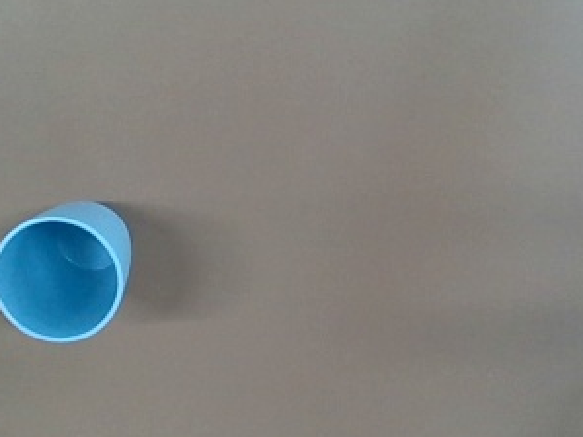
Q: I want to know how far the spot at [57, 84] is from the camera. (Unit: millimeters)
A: 521 millimeters
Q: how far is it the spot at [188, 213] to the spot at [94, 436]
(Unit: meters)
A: 0.195 meters
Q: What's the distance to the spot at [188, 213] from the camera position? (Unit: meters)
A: 0.545 meters
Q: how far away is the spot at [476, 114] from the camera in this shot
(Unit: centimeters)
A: 53.7 centimeters
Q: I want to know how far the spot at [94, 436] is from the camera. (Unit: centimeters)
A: 58.1 centimeters
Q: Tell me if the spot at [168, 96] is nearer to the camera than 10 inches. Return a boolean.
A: false
